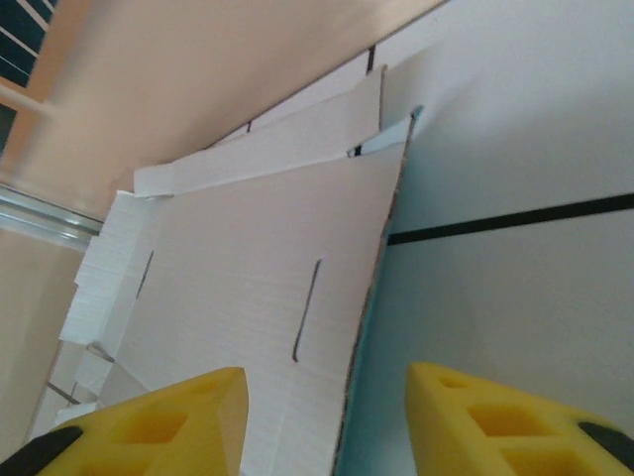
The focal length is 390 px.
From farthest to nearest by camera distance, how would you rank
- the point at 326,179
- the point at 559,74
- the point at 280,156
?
the point at 280,156
the point at 326,179
the point at 559,74

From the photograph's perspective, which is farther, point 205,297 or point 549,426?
point 205,297

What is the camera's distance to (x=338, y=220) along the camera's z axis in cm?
15.6

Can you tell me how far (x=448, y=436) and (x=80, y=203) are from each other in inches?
20.26

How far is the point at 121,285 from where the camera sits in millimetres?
334

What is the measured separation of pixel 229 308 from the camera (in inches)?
7.61

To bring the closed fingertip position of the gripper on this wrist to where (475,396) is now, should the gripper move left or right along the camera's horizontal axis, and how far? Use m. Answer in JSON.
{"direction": "right", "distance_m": 0.028}

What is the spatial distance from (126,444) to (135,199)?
32.3cm

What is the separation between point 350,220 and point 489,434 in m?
0.092

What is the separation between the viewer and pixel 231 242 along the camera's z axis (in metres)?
0.215

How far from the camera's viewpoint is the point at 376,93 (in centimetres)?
16.5

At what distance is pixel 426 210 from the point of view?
0.413 feet

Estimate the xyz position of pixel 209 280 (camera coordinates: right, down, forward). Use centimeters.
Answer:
(-6.0, 2.1, 21.8)

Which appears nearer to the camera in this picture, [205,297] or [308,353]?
[308,353]

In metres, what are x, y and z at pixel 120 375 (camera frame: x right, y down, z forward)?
(-0.136, 0.092, 0.268)

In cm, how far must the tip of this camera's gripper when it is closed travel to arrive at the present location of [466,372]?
3.7

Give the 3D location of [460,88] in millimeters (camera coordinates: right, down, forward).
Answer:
(49, -52, 132)

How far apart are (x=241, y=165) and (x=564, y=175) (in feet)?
0.584

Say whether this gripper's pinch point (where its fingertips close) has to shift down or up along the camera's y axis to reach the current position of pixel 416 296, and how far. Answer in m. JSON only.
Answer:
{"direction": "up", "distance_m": 0.018}

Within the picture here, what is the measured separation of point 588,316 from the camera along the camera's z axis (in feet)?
0.277

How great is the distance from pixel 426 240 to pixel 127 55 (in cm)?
19.5

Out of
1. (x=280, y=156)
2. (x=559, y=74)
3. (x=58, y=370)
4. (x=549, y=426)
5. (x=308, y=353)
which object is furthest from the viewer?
(x=58, y=370)

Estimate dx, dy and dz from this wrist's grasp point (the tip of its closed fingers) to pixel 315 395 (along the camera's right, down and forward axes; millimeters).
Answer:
(-2, 18, 41)

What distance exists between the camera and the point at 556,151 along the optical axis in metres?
0.102

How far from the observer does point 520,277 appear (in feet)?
0.321

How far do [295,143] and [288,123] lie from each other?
1.9 cm

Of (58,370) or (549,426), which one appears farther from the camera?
(58,370)
